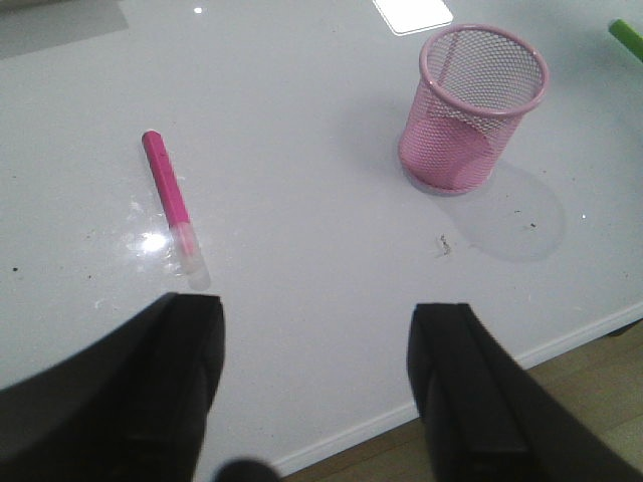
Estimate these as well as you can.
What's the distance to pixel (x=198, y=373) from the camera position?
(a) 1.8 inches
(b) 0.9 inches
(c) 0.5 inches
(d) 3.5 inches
(d)
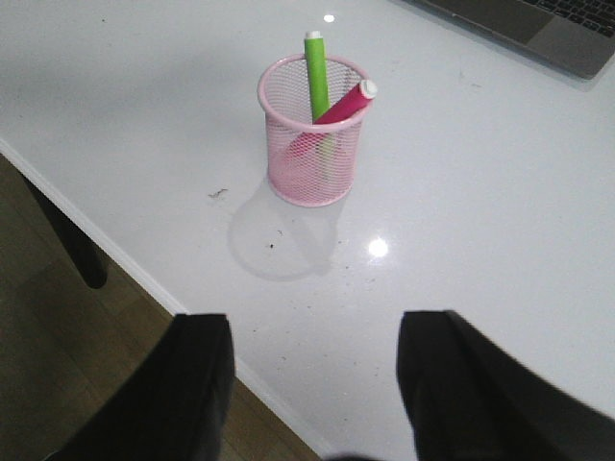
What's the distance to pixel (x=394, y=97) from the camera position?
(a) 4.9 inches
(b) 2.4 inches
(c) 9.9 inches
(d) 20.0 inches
(d)
